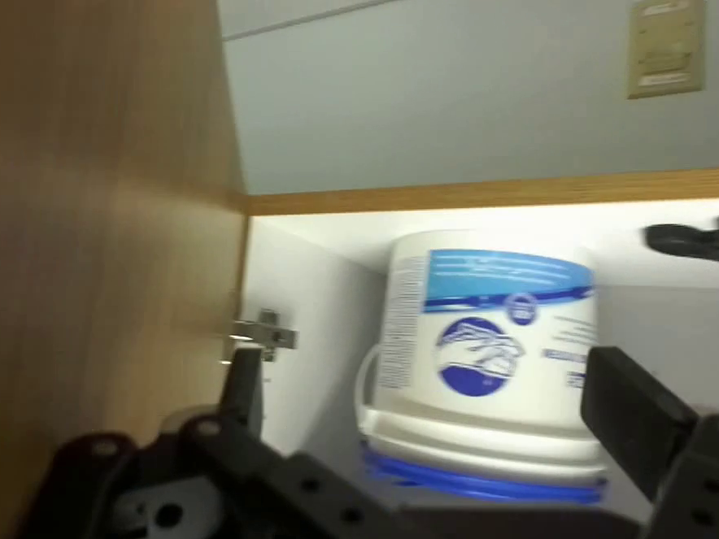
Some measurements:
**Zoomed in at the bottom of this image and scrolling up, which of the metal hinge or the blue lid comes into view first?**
the blue lid

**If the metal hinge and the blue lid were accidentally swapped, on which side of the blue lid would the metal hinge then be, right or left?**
right

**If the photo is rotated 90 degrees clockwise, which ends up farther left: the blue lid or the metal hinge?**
the blue lid

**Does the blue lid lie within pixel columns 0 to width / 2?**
no

